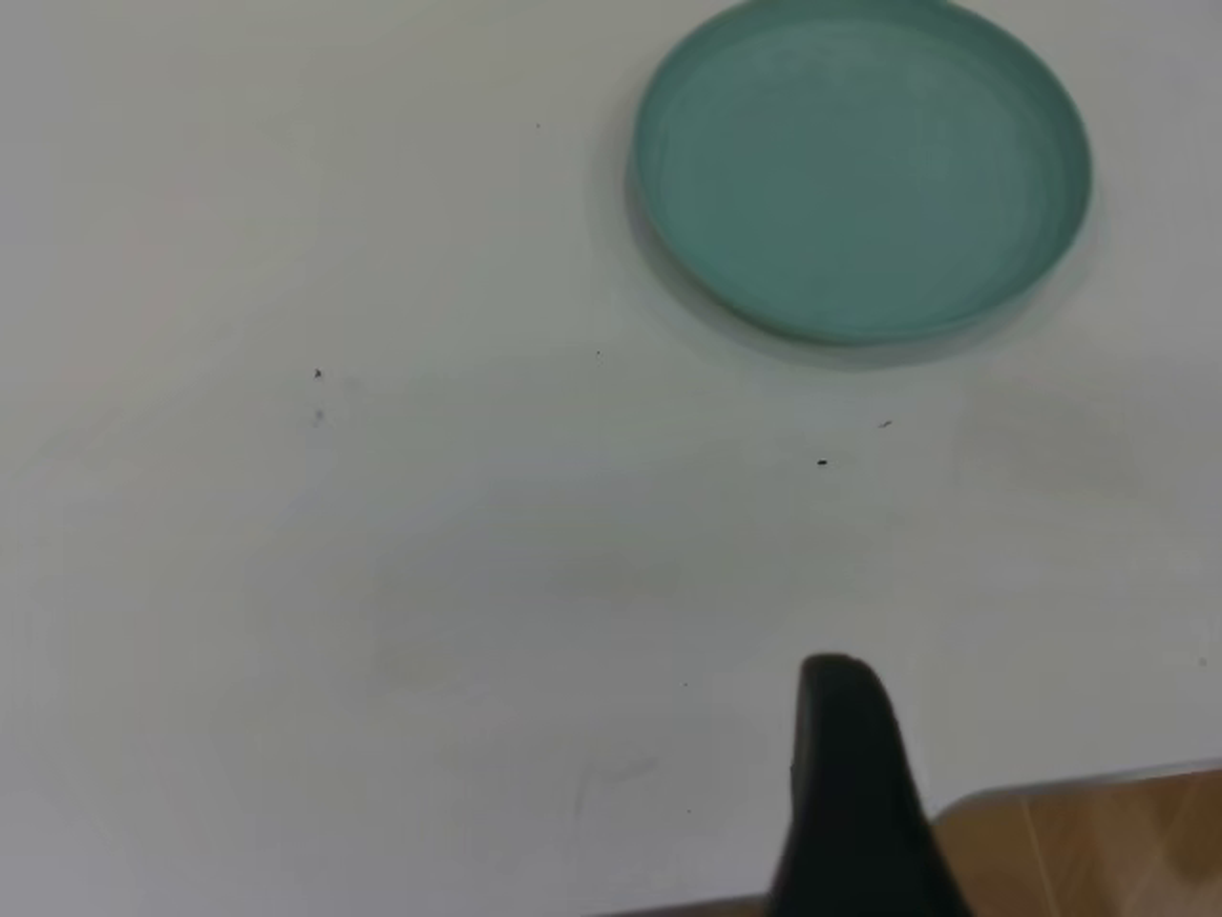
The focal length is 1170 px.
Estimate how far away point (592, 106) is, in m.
0.551
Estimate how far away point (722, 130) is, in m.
0.540
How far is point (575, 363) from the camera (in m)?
0.492
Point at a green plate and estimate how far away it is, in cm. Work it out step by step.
Pixel: (863, 170)
Endpoints: (634, 171), (1089, 171)
Apparent size = 1089 - 634 = 455 px
Actual size ≈ 19.8 cm
Distance = focal length * actual size / apparent size = 1170 * 19.8 / 455 = 50.9 cm
